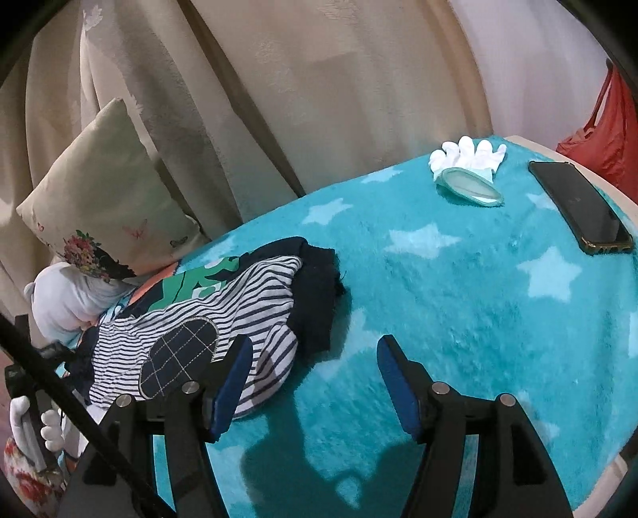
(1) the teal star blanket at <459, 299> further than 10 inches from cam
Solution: No.
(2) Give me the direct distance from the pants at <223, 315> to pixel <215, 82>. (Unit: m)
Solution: The distance from the pants at <223, 315> to pixel <215, 82> is 0.27 metres.
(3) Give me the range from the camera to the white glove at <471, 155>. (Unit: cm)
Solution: The estimated depth of the white glove at <471, 155> from the camera is 24 centimetres.
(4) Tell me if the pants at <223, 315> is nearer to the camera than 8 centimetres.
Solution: No.
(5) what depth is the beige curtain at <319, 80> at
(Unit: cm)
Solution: The distance from the camera to the beige curtain at <319, 80> is 23 centimetres.
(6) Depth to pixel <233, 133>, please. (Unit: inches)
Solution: Seen from the camera, pixel <233, 133> lies at a depth of 10 inches.
